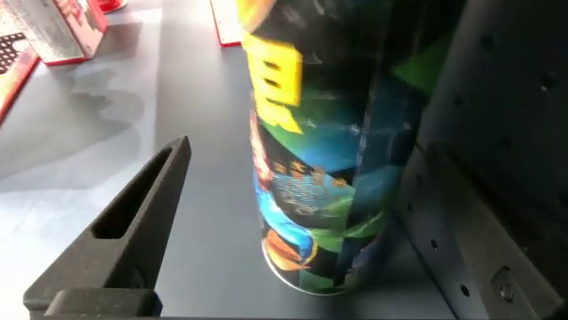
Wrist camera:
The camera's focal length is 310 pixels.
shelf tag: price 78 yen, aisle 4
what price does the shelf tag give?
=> 78 yen
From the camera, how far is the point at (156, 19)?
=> 423 millimeters
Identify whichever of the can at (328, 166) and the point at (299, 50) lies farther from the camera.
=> The can at (328, 166)
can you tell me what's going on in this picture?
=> a robot gripper has its open fingers on either side of a colorful cylindrical container standing on a gray surface, with some red and white packages behind it.
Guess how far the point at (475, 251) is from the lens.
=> 90 millimeters
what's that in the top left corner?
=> it's a red and white box-like package.
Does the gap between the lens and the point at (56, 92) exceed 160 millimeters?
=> Yes
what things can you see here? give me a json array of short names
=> ["colorful cylindrical container", "two gripper fingers", "gray shelf surface", "dark panel with holes", "red and white boxes"]
